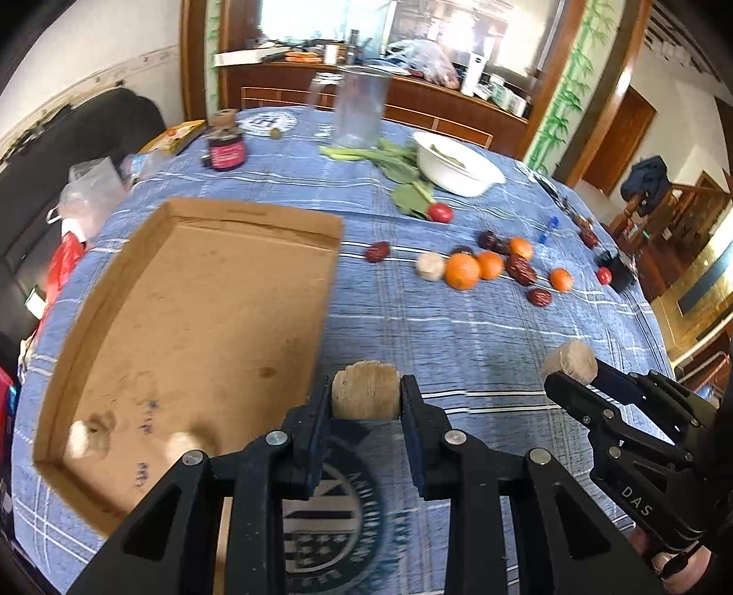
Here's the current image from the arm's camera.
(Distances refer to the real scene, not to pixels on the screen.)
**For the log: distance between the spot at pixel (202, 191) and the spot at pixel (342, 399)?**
33.7 cm.

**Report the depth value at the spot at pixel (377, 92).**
33.9 cm.

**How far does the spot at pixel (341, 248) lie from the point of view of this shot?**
28.2 cm.

